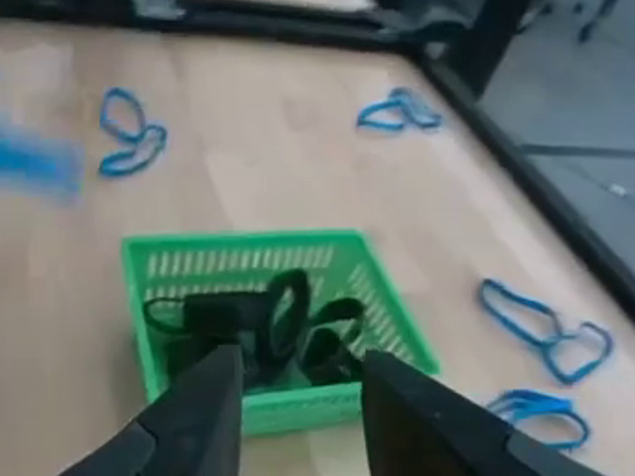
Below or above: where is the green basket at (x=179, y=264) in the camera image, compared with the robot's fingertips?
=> above
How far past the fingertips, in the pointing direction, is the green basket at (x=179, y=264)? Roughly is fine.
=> ~23 centimetres
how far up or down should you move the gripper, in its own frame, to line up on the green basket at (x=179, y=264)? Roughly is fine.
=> down 6 centimetres
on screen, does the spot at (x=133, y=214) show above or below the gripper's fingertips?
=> above
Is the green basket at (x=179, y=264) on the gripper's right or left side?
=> left
